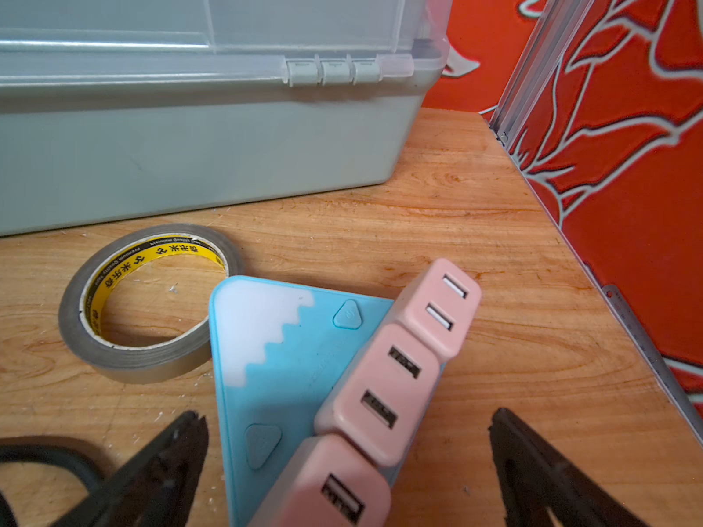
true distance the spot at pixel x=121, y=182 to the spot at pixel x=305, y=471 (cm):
20.7
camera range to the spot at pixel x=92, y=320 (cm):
16.4
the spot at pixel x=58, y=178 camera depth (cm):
17.7
